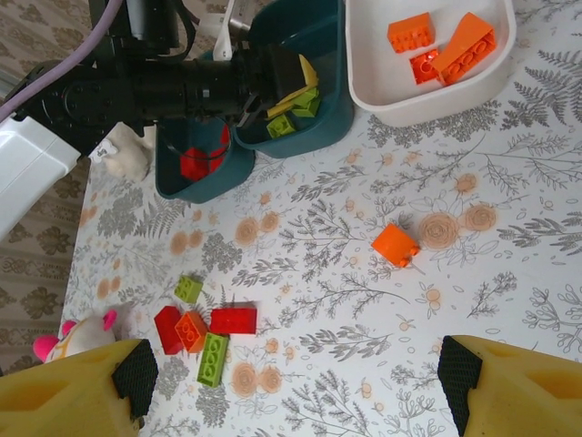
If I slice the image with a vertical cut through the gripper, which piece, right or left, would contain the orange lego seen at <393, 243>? Right.
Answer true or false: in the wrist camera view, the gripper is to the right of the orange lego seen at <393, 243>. False.
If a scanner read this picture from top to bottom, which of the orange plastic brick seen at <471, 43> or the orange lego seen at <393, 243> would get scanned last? The orange lego.
